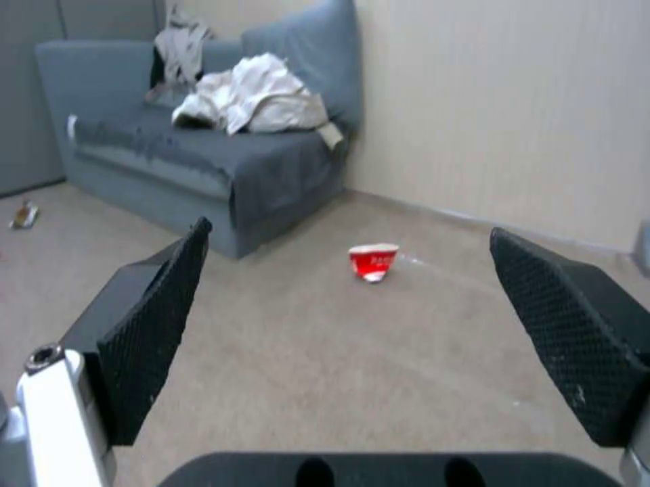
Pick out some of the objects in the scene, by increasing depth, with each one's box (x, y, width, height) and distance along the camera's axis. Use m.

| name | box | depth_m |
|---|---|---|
| red paper cup | [349, 244, 50, 39] | 1.050 |
| blue sofa | [36, 0, 326, 258] | 1.085 |
| white crumpled cloth | [172, 53, 156, 82] | 1.282 |
| blue cushion | [242, 0, 121, 131] | 1.422 |
| white crumpled cloth | [154, 5, 60, 79] | 1.817 |

